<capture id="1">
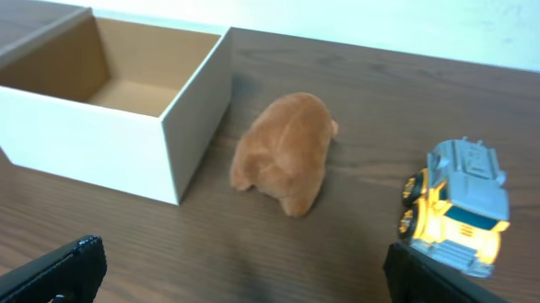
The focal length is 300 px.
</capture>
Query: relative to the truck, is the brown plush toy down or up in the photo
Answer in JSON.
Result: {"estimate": "up"}
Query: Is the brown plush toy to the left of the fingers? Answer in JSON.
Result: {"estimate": false}
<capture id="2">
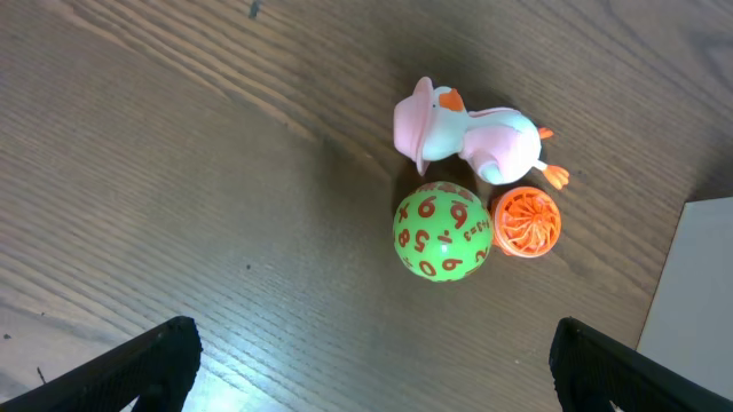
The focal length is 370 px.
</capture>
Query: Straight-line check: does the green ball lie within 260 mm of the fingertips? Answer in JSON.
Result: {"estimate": true}
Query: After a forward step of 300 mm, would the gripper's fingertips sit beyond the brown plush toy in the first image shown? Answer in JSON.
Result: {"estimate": true}
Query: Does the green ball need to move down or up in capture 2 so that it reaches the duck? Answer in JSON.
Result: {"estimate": "up"}
